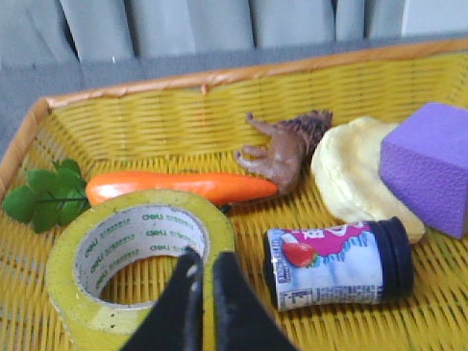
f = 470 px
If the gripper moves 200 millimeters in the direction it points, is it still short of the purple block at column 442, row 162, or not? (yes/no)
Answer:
no
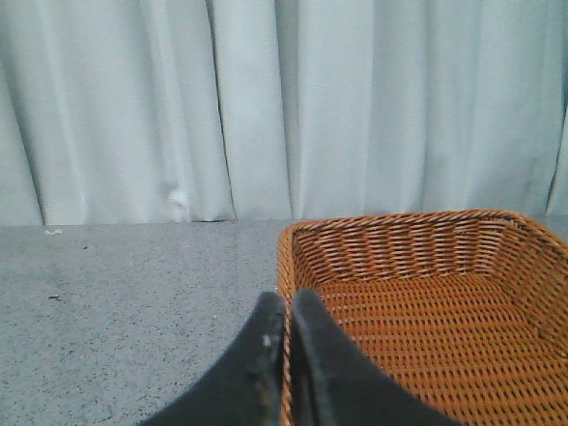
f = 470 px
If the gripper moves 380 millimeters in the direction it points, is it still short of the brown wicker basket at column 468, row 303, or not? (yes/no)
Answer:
no
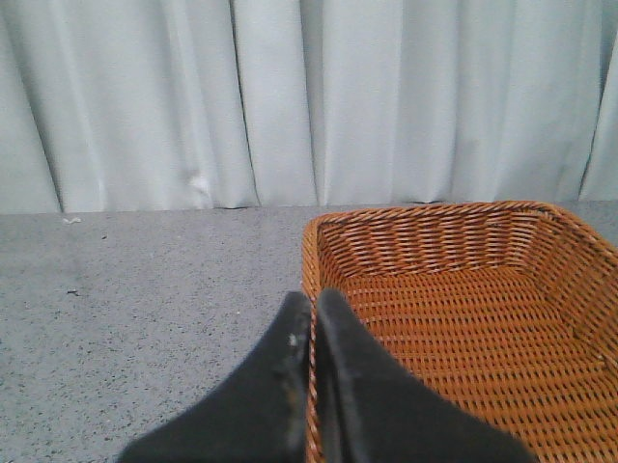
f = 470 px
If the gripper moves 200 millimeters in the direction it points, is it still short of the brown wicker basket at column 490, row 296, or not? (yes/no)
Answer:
yes
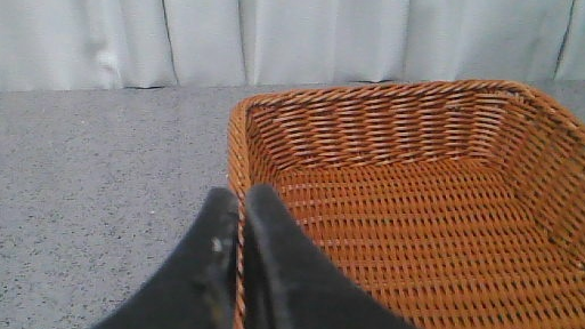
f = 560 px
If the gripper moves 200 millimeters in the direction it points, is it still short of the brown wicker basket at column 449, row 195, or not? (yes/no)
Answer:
yes
